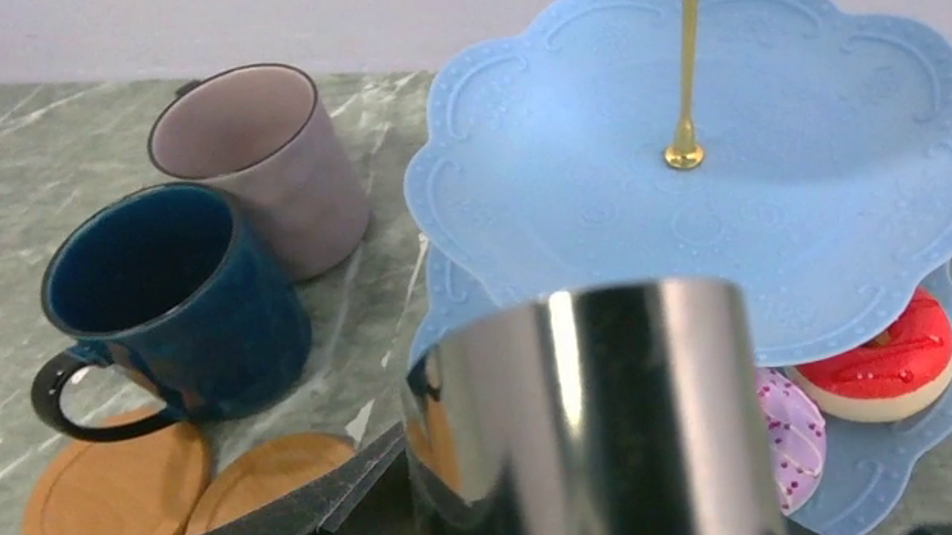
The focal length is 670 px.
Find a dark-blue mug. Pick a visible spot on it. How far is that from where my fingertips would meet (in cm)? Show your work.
Where the fingertips would meet: pixel (535, 435), depth ≈ 14.9 cm
Dark-blue mug: pixel (178, 309), depth ≈ 26.8 cm
Forward = object depth − fingertip depth = 26.8 − 14.9 = 11.9 cm
Right of the fingertips ≈ -15.0 cm
Down from the fingertips ≈ -3.6 cm
Straight-line distance = √(forward² + right² + down²) = √(11.9² + (-15.0)² + (-3.6)²) = 19.5 cm
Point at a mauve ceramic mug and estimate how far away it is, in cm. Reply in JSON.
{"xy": [240, 136], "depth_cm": 37.2}
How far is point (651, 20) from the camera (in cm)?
28.5
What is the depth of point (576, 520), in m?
0.078
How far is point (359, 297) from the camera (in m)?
0.371
